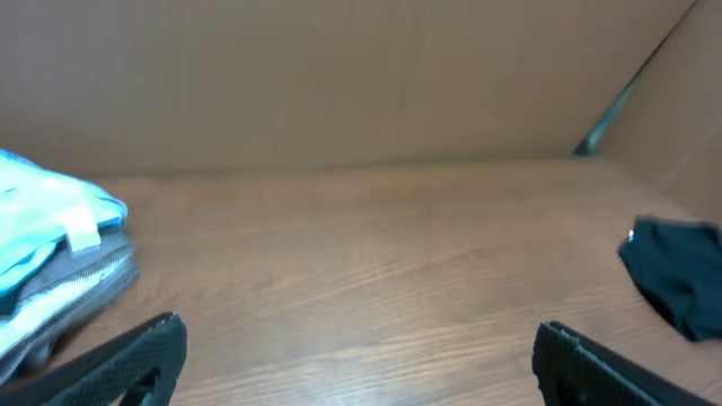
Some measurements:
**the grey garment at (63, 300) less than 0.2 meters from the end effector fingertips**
No

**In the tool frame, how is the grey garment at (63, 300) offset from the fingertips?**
0.287 meters left / 0.164 meters down / 0.200 meters forward

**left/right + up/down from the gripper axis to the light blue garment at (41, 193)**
0.329 meters left / 0.081 meters down

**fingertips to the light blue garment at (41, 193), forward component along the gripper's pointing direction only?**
Approx. 0.266 meters

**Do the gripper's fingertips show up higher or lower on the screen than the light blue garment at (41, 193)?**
Lower

